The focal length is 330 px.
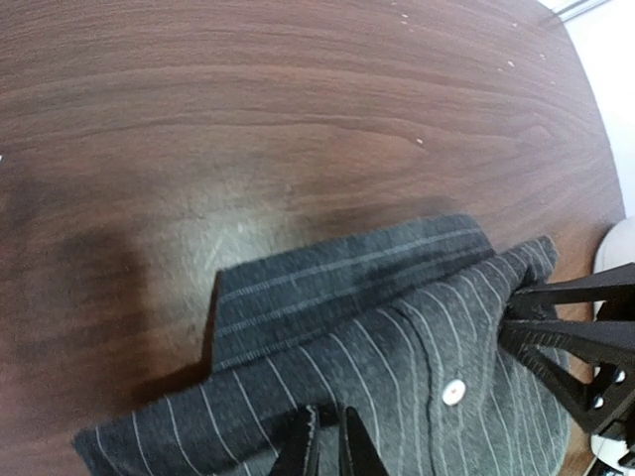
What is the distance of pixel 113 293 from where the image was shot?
0.349 ft

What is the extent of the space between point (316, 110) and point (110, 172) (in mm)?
96

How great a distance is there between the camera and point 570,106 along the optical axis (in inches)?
12.52

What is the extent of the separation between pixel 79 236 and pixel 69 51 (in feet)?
0.278

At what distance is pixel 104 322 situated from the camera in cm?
10.4

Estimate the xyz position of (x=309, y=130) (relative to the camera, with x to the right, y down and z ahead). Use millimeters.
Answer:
(-8, -55, 148)

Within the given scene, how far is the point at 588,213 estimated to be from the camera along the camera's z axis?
0.303 meters

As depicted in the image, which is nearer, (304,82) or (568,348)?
(568,348)

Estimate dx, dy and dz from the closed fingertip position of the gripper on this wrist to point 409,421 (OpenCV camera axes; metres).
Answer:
(0.031, 0.014, 0.021)

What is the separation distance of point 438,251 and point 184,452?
139 mm

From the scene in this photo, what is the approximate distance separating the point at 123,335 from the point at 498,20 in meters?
0.400

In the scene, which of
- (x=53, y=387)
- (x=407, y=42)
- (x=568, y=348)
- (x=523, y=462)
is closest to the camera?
(x=53, y=387)

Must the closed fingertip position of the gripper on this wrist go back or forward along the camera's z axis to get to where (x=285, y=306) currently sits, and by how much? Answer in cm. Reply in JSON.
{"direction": "forward", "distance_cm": 2.7}

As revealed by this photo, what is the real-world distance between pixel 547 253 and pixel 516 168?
8.3 cm

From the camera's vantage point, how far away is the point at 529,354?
136mm

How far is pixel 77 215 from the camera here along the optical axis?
0.102 m

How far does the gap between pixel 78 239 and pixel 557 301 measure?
219mm

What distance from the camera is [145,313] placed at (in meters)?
0.111

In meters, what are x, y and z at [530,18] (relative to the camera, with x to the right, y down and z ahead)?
(0.269, -0.303, 0.310)

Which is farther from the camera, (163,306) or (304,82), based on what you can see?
(304,82)

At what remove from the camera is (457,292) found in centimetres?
13.5

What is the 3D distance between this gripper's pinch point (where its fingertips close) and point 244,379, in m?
0.030

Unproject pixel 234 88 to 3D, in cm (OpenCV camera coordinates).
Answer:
(-4.1, -7.1, 13.3)

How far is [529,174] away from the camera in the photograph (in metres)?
0.237

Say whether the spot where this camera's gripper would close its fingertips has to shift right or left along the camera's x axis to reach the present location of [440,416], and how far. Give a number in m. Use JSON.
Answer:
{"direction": "right", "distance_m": 0.047}

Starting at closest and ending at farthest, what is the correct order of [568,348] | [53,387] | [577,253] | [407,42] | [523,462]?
[53,387]
[568,348]
[523,462]
[407,42]
[577,253]
